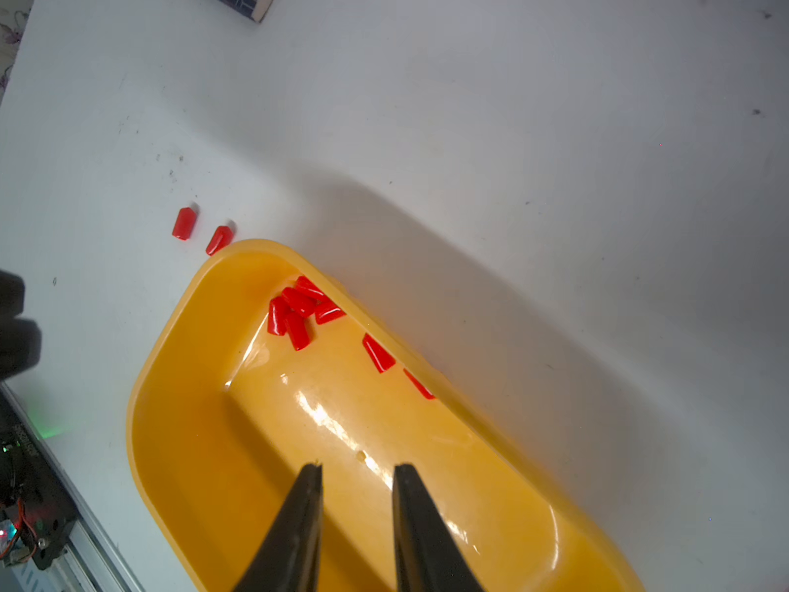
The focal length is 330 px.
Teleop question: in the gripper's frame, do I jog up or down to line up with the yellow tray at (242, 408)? down
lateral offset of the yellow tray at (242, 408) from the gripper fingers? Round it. left 8 centimetres
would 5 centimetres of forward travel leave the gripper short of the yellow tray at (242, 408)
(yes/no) yes
